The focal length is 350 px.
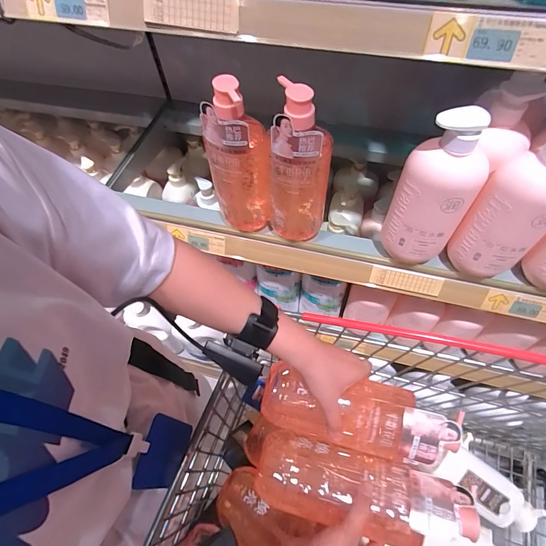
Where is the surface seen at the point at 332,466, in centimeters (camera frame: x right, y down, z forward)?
(7.1, 22.7, 40.6)

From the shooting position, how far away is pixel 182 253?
1.092 ft

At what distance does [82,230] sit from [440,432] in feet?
1.41

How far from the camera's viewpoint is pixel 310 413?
0.46 meters

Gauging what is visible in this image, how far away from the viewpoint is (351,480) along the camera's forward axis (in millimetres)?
405

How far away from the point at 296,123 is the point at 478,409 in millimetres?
768

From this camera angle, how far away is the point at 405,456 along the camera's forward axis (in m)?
0.42

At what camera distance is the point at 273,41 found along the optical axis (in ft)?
1.22

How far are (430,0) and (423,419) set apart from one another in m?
0.44

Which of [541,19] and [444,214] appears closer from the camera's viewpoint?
[541,19]

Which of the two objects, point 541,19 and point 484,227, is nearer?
point 541,19

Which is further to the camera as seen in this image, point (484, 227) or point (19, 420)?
point (484, 227)

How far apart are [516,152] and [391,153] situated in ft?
0.96

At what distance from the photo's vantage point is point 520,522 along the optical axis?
0.61m

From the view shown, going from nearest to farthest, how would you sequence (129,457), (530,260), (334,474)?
(129,457) → (334,474) → (530,260)

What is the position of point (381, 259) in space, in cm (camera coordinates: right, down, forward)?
(17.4, -2.1, 55.3)

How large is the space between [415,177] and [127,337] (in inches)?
14.23

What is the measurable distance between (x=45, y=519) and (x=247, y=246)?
1.467ft

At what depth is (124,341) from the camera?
0.29 metres

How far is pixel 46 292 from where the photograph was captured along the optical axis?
0.23 metres

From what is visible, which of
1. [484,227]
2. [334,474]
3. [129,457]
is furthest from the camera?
[484,227]

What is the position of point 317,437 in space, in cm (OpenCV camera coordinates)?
(5.5, 20.4, 43.0)

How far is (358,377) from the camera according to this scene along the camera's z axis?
0.41m
